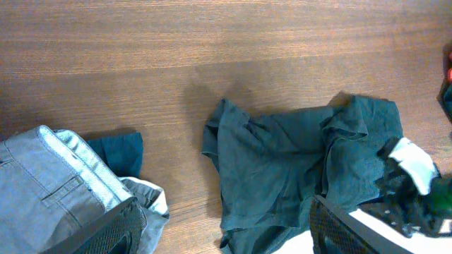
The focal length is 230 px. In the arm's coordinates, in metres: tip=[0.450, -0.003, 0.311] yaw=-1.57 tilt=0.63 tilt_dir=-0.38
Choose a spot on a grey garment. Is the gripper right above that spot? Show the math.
Grey garment: at (148, 192)
Going straight down, the gripper lands at: (178, 168)
Gap right in the picture ≈ -0.046 m
Gap up in the picture ≈ -0.037 m
Picture right, in the arm's axes = (cos(yaw), sin(yaw)) = (cos(-1.57), sin(-1.57)) = (0.001, -1.000)
Picture up, in the arm's axes = (-sin(yaw), cos(yaw)) = (1.000, 0.001)
Move = gap right * picture right + gap up * picture up = -0.046 * (0.001, -1.000) + (-0.037) * (1.000, 0.001) = (-0.037, 0.046) m
Target = tip + move = (0.450, -0.003) + (-0.037, 0.046) = (0.413, 0.043) m
Distance to move = sqrt((-0.037)^2 + 0.046^2) = 0.059 m
Lined up (within 0.02 m)? 0.059 >= 0.02, so no
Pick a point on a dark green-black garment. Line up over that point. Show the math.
Dark green-black garment: at (289, 156)
Going straight down, the gripper lands at: (178, 168)
Gap right in the picture ≈ 0.209 m
Gap up in the picture ≈ 0.024 m
Picture right, in the arm's axes = (cos(yaw), sin(yaw)) = (cos(-1.57), sin(-1.57)) = (0.001, -1.000)
Picture up, in the arm's axes = (-sin(yaw), cos(yaw)) = (1.000, 0.001)
Move = gap right * picture right + gap up * picture up = 0.209 * (0.001, -1.000) + 0.024 * (1.000, 0.001) = (0.024, -0.209) m
Target = tip + move = (0.450, -0.003) + (0.024, -0.209) = (0.474, -0.212) m
Distance to move = sqrt(0.024^2 + (-0.209)^2) = 0.210 m
Lined up already (within 0.02 m)? 0.210 >= 0.02, so no
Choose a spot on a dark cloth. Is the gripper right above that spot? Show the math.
Dark cloth: at (118, 149)
Going straight down, the gripper lands at: (178, 168)
Gap right in the picture ≈ -0.096 m
Gap up in the picture ≈ 0.031 m
Picture right, in the arm's axes = (cos(yaw), sin(yaw)) = (cos(-1.57), sin(-1.57)) = (0.001, -1.000)
Picture up, in the arm's axes = (-sin(yaw), cos(yaw)) = (1.000, 0.001)
Move = gap right * picture right + gap up * picture up = -0.096 * (0.001, -1.000) + 0.031 * (1.000, 0.001) = (0.031, 0.096) m
Target = tip + move = (0.450, -0.003) + (0.031, 0.096) = (0.481, 0.093) m
Distance to move = sqrt(0.031^2 + 0.096^2) = 0.101 m
Lined up (within 0.02 m)? 0.101 >= 0.02, so no
